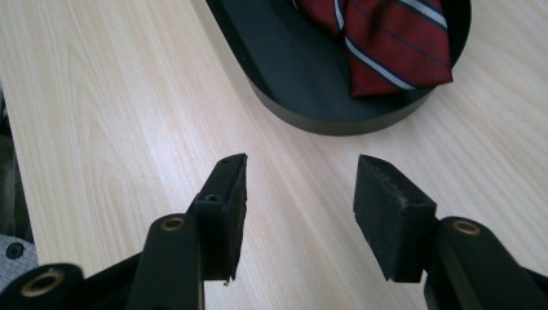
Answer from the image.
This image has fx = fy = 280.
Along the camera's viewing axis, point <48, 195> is 22cm out.
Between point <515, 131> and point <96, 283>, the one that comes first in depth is point <96, 283>.
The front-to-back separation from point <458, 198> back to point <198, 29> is 6cm.
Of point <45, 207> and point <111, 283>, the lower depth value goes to point <111, 283>.
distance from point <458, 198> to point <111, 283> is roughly 19cm
